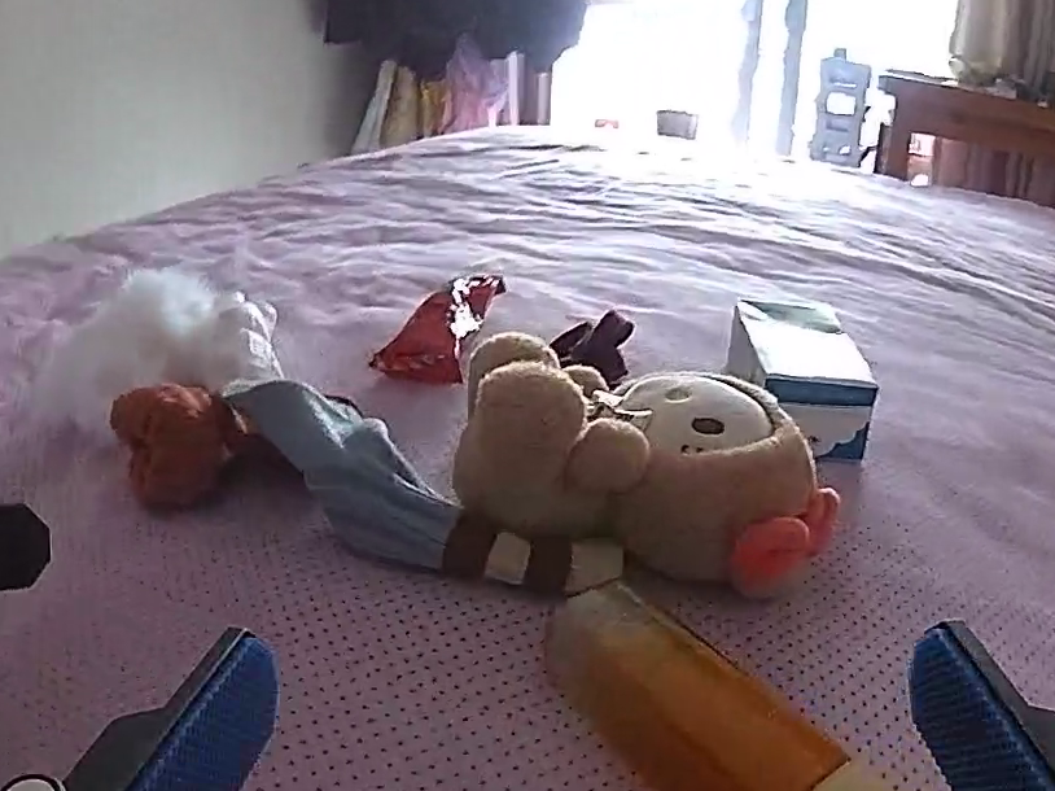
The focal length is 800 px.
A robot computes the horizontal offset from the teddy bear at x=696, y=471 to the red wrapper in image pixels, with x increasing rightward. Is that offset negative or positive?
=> Negative.
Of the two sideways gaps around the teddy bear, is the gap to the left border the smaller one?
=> No.
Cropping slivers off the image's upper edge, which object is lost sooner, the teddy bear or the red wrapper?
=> The red wrapper.
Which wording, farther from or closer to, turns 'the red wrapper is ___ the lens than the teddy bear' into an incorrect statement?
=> Closer to.
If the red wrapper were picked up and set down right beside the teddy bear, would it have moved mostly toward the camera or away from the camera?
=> Toward the camera.
